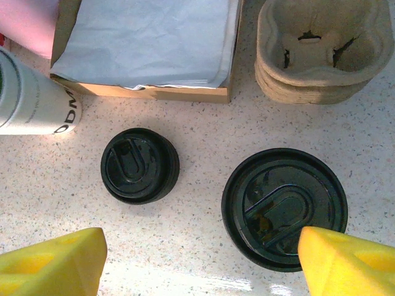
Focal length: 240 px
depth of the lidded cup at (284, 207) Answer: 16.3 cm
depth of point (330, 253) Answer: 7.3 cm
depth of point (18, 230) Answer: 32.6 cm
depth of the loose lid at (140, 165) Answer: 26.4 cm
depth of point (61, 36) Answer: 29.1 cm
